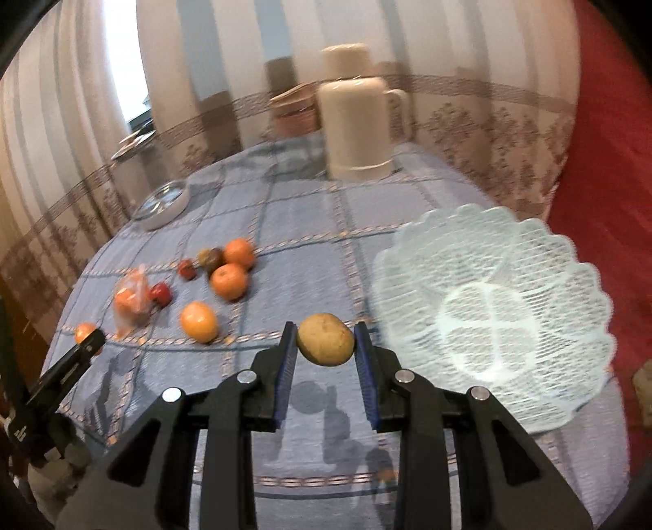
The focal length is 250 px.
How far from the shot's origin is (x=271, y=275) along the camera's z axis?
0.921 ft

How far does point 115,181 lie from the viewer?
518mm

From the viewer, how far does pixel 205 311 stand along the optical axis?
0.219 m

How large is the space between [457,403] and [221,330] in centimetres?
22.5

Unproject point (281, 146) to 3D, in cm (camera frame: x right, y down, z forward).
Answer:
(-9.5, -27.4, 52.2)

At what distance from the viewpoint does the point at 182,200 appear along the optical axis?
471mm

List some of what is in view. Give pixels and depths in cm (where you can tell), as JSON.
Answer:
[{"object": "pale lace basket", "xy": [529, 252]}, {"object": "brownish-yellow fruit", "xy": [326, 339], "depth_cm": 10.9}]

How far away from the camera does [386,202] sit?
34.7 centimetres

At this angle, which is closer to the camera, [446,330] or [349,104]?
[446,330]

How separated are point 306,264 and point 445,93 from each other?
21.38 inches

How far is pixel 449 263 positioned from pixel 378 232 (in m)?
0.102

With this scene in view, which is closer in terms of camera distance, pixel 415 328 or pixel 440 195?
pixel 415 328

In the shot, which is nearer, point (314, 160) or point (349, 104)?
point (349, 104)

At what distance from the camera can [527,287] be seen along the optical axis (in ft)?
0.631

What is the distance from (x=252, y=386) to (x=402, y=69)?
71.1 cm

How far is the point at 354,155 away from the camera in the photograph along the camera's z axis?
0.392 metres

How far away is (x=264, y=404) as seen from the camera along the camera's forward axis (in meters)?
0.068

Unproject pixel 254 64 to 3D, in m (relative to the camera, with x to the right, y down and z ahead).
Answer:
(-0.159, -0.473, 0.427)
